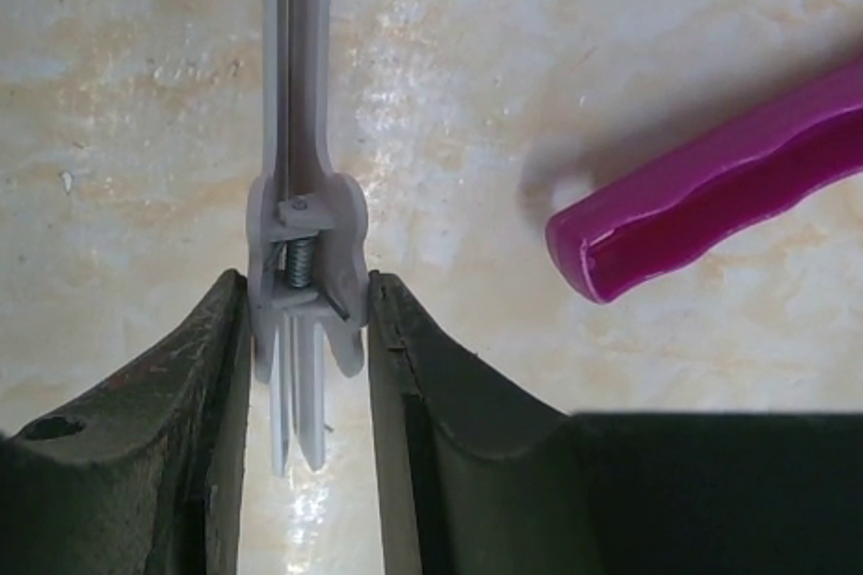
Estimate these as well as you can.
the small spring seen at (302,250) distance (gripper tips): 1.3 cm.
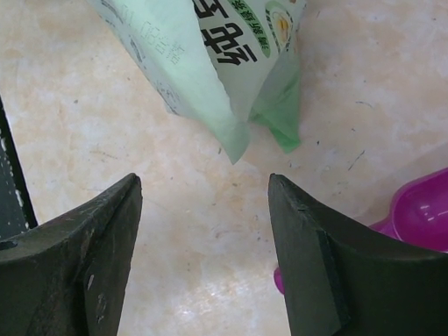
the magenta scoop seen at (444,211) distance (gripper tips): 24.5 cm.
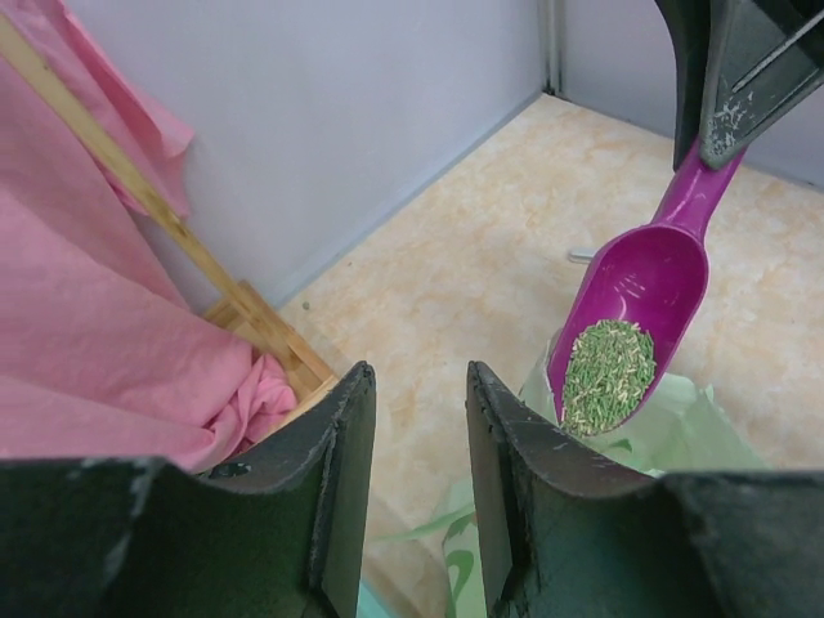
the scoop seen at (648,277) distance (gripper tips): 17.8 cm.
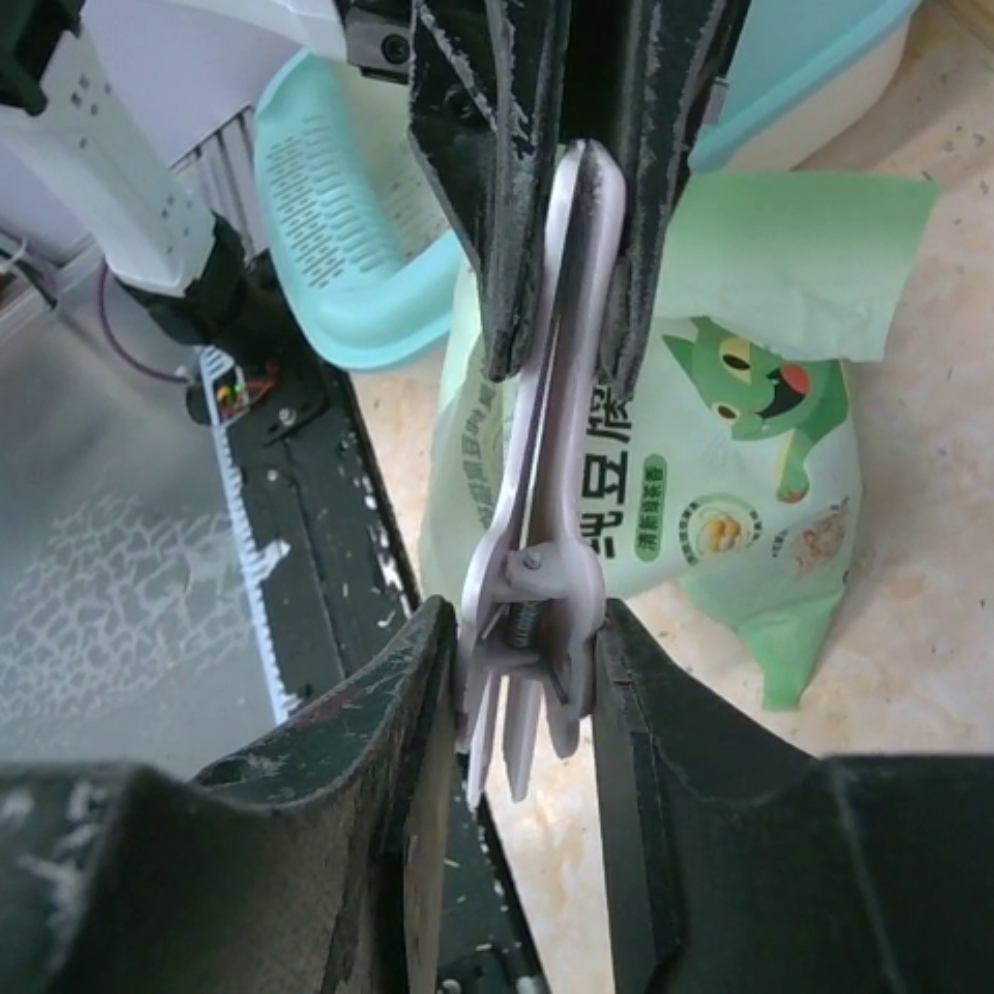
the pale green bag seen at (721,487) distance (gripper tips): 22.9 cm.
